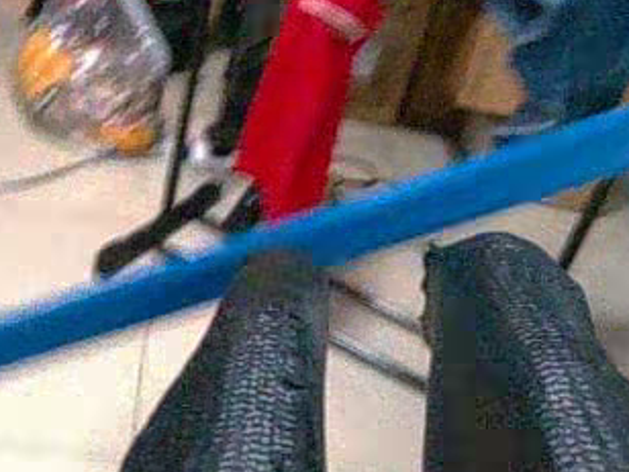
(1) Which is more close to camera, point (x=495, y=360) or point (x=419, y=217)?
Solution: Point (x=495, y=360).
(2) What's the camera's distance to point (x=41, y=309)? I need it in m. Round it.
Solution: 0.13 m.
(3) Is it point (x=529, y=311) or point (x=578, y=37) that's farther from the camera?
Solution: Point (x=578, y=37).
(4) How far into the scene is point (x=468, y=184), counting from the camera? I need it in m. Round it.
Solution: 0.12 m.
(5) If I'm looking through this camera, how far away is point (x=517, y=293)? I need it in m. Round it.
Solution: 0.08 m.
